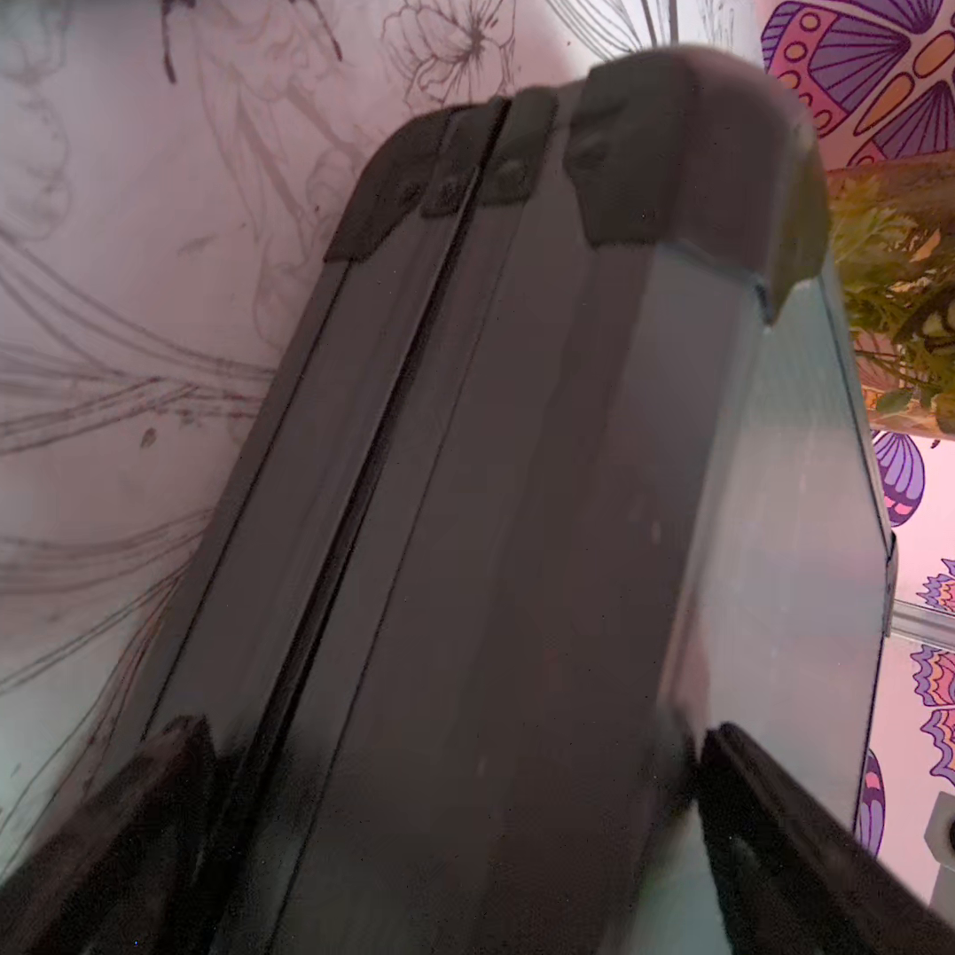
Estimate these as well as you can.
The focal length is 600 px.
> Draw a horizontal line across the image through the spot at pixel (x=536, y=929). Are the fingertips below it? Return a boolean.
False.
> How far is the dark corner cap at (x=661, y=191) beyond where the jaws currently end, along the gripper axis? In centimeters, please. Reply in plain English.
Depth-wise, along the approach, the dark corner cap at (x=661, y=191) lies in front of the fingers by 4.1 cm.
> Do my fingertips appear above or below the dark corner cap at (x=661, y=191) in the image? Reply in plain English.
The fingertips appear below the dark corner cap at (x=661, y=191) in the image.
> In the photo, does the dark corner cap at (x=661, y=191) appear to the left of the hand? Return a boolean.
false
